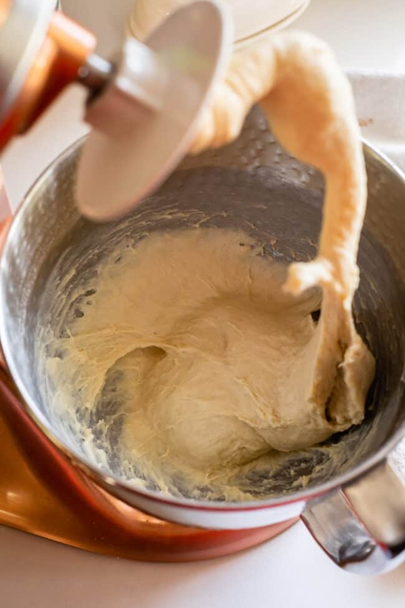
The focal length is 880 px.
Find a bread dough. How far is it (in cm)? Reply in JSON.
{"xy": [229, 304], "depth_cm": 48.4}
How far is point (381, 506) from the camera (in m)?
0.346
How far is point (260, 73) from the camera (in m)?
0.322
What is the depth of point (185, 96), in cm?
28.7
